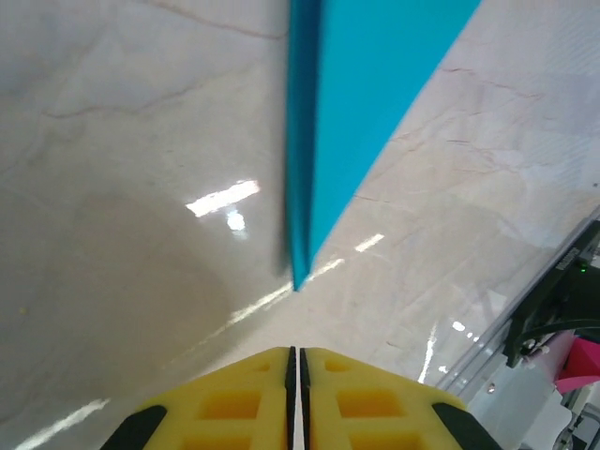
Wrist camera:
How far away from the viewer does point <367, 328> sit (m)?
0.144 m
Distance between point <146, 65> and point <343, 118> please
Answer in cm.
5.0 cm
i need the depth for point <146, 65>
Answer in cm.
6.1 cm
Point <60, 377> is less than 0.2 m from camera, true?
yes
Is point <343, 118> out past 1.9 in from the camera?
yes
